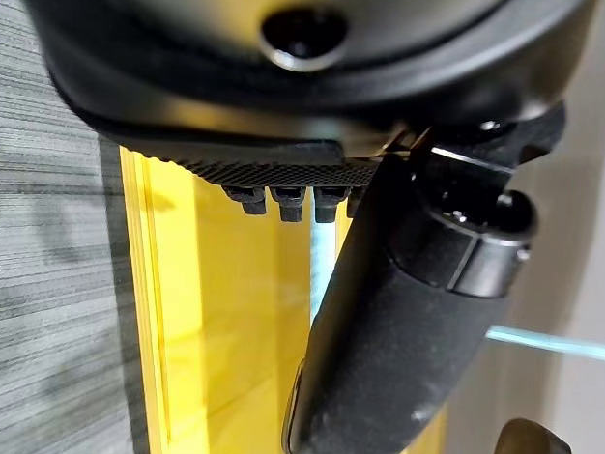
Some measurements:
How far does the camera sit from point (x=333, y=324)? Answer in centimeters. 6.8 centimeters
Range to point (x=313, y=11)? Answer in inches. 1.7 inches
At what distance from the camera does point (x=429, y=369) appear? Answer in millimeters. 62 millimeters
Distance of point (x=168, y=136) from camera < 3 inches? yes
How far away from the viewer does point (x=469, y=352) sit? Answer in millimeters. 60 millimeters
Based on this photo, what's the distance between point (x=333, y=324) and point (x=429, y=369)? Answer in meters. 0.023 meters
